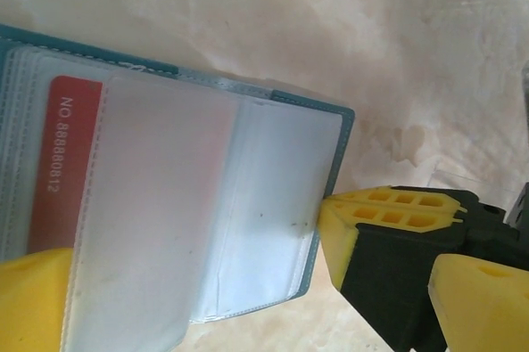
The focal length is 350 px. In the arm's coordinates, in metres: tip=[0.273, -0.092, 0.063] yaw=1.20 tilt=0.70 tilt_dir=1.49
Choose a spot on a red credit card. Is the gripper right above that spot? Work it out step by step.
Red credit card: at (51, 183)
Spot straight below the gripper: (179, 209)
Error right in the image ≈ -0.040 m
Error up in the image ≈ 0.019 m
Image right, in the arm's axes = (cos(yaw), sin(yaw)) = (cos(1.20), sin(1.20)) = (0.362, 0.932)
Image up, in the arm's axes = (-sin(yaw), cos(yaw)) = (-0.932, 0.362)
Move = error right × image right + error up × image up = -0.040 × (0.362, 0.932) + 0.019 × (-0.932, 0.362) = (-0.032, -0.030) m
New position = tip + move = (0.273, -0.092) + (-0.032, -0.030) = (0.241, -0.122) m
Length of the move = √((-0.032)² + (-0.030)²) = 0.044 m
Lined up (within 0.02 m)? 0.044 ≥ 0.02, so no
